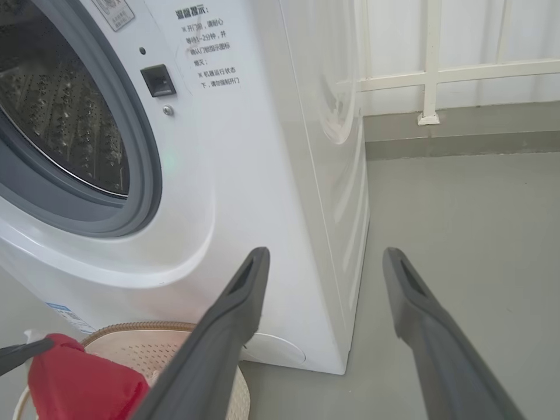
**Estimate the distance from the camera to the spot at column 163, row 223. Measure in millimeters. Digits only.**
332

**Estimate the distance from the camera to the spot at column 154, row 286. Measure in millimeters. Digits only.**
387

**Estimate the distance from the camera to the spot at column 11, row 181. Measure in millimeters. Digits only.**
386

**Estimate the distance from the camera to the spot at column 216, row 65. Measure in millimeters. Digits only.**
182

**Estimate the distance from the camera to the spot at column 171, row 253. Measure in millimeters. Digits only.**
359

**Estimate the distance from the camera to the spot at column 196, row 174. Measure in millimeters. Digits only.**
265

